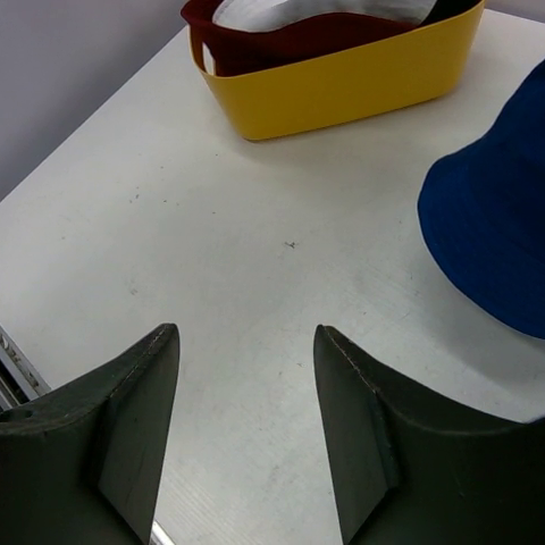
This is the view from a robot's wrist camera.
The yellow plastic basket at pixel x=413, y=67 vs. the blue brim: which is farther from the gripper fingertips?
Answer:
yellow plastic basket
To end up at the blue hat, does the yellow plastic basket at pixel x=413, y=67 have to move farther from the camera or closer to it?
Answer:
closer
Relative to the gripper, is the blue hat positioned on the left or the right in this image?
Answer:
right
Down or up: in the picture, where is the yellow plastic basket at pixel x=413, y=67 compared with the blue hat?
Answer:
up
